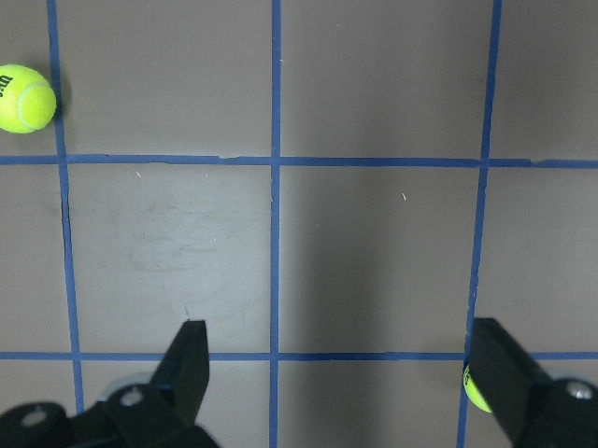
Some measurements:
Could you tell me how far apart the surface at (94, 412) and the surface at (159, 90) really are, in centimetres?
44.3
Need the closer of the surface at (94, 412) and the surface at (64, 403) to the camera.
surface at (94, 412)
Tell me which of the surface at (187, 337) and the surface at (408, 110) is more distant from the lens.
surface at (408, 110)
